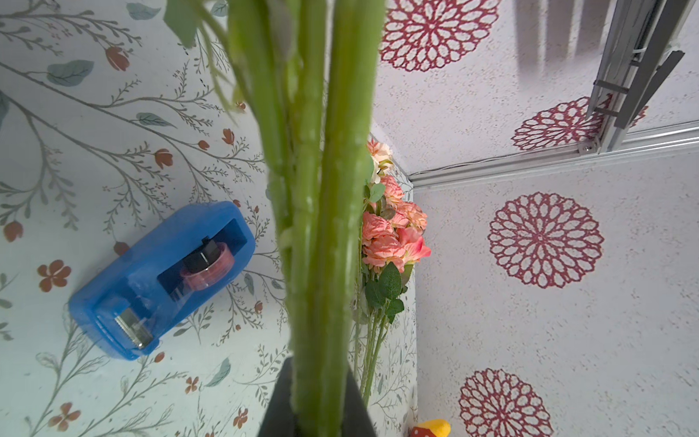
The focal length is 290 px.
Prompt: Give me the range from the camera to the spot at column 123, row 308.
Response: 0.154 meters.

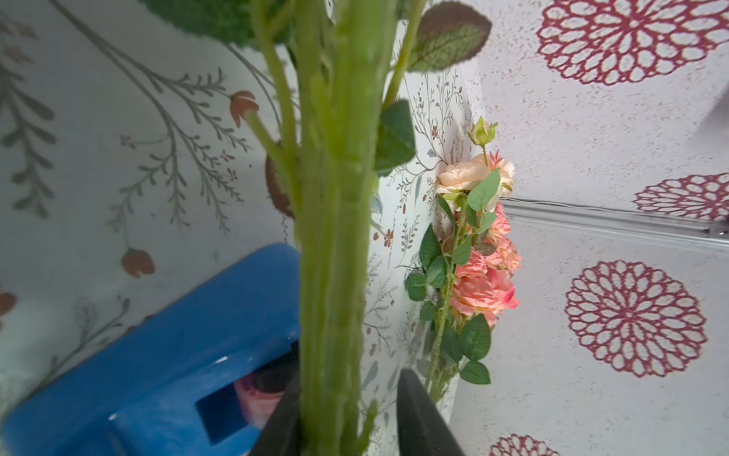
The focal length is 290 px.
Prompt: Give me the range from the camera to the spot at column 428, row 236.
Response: 0.341 meters.

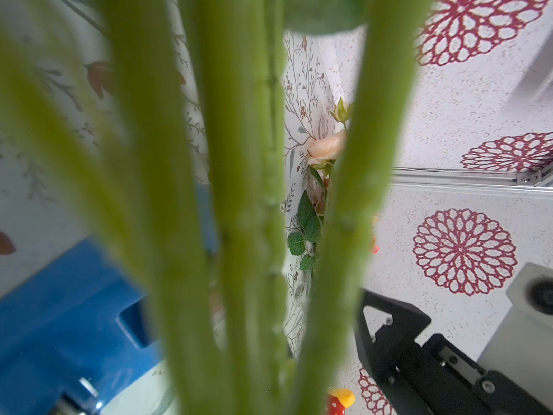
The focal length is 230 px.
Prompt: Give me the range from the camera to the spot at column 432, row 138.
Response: 0.518 meters.

